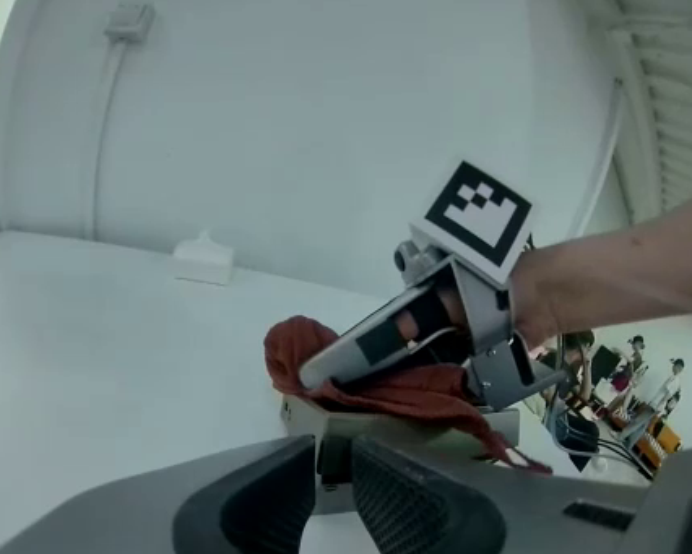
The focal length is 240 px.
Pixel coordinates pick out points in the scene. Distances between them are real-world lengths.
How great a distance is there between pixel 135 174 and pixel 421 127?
0.707m

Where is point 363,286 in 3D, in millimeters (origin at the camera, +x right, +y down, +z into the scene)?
(51, 29, 736)

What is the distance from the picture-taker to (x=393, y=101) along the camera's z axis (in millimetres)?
577

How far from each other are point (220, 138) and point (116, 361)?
489 millimetres

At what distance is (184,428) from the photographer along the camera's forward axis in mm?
149

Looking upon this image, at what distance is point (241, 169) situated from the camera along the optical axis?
0.513m

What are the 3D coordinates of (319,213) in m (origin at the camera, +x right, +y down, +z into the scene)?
(-0.066, -0.160, 0.613)

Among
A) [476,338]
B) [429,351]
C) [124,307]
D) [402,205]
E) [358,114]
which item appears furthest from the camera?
[402,205]

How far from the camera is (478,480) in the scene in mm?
56

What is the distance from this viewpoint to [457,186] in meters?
0.141

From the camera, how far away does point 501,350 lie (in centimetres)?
13.8

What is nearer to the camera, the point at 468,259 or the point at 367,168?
the point at 468,259

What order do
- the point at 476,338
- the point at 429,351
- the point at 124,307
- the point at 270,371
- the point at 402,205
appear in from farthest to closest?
the point at 402,205
the point at 124,307
the point at 270,371
the point at 429,351
the point at 476,338

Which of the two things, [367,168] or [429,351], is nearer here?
[429,351]

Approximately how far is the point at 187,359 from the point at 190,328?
59mm

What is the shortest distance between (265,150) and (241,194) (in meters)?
0.113

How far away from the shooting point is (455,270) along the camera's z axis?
0.131 metres

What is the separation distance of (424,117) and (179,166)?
2.033ft

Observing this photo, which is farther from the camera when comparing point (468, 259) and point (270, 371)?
point (270, 371)

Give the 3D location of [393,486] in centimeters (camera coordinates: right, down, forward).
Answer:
(2.0, 7.7, 7.0)

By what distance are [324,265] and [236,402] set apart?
496 mm

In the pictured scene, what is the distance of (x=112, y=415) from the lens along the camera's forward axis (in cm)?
12.7

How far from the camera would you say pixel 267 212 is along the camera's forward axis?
1.858ft
